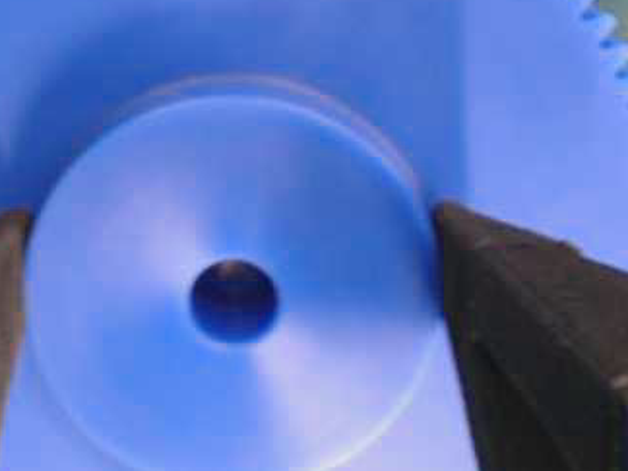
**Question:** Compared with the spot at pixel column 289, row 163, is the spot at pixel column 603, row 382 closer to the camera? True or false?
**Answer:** true

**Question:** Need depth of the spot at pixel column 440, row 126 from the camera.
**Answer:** 6.5 inches

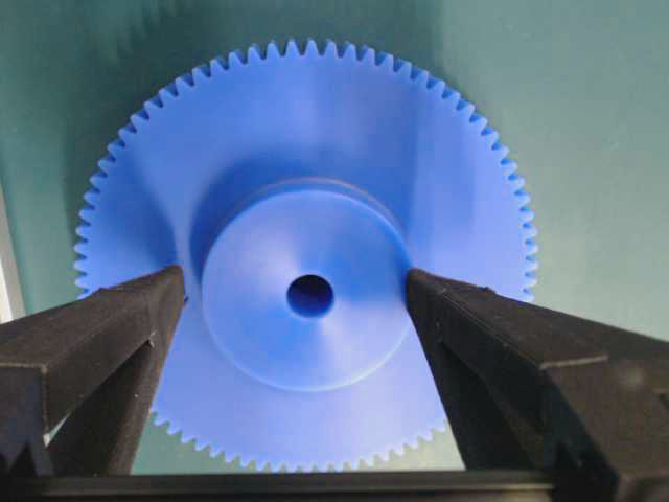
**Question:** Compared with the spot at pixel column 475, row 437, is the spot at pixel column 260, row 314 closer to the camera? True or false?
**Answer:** false

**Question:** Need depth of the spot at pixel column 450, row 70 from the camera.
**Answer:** 6.9 inches

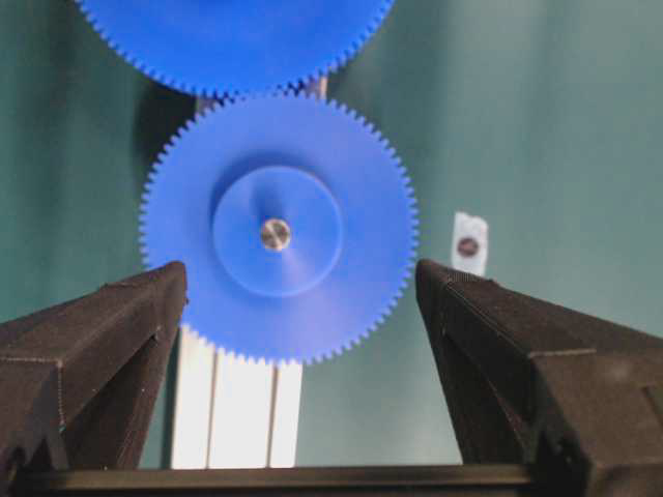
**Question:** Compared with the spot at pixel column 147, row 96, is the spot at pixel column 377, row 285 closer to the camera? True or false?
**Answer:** true

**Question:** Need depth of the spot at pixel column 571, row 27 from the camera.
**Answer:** 13.1 inches

